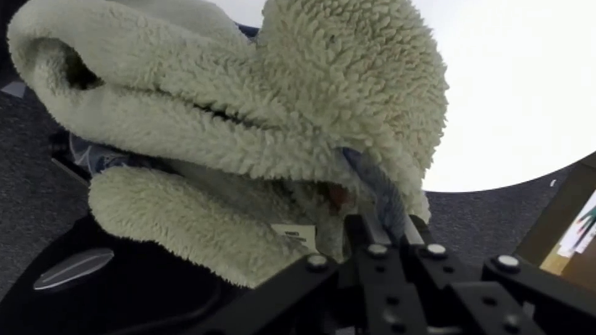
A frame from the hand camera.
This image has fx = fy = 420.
how far away is the point at (514, 65) from the camera in this shot
In inches, please. 28.8 in.
Estimate the camera's range to the point at (521, 58). In inches, please. 28.7 in.
Estimate the camera's range to the point at (561, 36). In inches, please. 28.6 in.
How far is it from the point at (521, 58) over to the point at (456, 136)? In inches, please. 6.5 in.
Give the 3D distance separating the point at (506, 235) and the point at (514, 65). In inches, please. 57.3 in.
I need to know if the point at (35, 181) is closer than 100 in to the camera. Yep.
